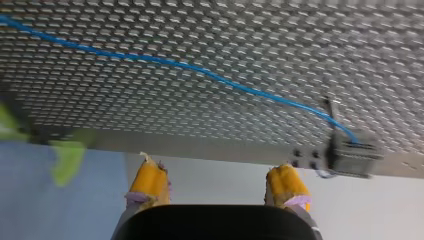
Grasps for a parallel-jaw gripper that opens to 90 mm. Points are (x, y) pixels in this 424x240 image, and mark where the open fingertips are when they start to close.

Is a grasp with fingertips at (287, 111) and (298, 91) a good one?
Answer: Yes

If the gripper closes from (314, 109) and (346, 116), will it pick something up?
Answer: Yes

